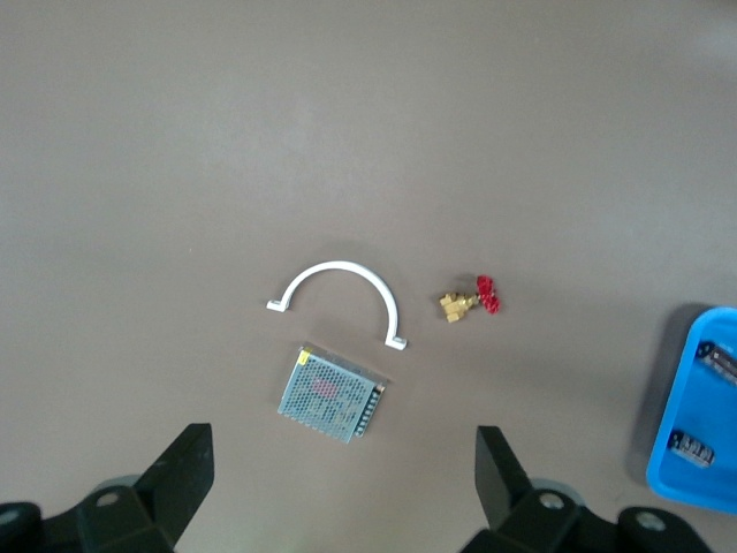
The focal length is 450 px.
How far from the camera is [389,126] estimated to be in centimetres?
58.9

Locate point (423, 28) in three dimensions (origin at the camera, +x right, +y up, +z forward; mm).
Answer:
(65, 324, 568)

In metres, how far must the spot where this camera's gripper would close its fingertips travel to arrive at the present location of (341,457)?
0.539

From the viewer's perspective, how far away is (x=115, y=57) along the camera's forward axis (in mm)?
617

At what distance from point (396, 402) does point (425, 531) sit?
0.207 metres

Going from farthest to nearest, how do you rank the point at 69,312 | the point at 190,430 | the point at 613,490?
the point at 69,312, the point at 613,490, the point at 190,430

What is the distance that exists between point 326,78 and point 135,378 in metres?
0.526

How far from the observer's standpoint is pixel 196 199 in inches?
24.91

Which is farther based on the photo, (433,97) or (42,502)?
(42,502)

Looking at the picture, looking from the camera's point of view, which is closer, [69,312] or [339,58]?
[339,58]

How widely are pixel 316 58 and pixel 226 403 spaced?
1.670ft

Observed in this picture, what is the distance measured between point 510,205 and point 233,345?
43.9cm

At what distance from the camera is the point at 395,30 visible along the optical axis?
0.572m

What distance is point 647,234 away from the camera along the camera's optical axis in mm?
571

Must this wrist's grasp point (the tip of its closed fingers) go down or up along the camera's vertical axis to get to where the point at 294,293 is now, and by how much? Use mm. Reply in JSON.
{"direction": "up", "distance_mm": 45}

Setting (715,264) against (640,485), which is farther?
(640,485)

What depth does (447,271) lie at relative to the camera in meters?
0.607

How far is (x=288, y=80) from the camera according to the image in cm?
59.5

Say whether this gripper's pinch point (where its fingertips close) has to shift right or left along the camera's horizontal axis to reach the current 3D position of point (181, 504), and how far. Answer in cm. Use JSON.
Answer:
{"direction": "left", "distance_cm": 4.5}

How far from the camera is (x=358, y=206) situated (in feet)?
1.997

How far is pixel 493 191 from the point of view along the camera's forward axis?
58.6 centimetres

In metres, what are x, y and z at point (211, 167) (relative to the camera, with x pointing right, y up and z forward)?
(-0.226, 0.160, 0.624)

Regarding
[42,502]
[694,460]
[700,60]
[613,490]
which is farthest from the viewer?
[42,502]

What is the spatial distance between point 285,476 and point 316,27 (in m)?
0.641

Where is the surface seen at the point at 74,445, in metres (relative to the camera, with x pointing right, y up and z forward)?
(-0.479, -0.264, 0.711)

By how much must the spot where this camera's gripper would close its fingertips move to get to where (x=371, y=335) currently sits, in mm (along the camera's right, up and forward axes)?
(9, -15, 468)

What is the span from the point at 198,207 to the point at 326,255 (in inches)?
7.73
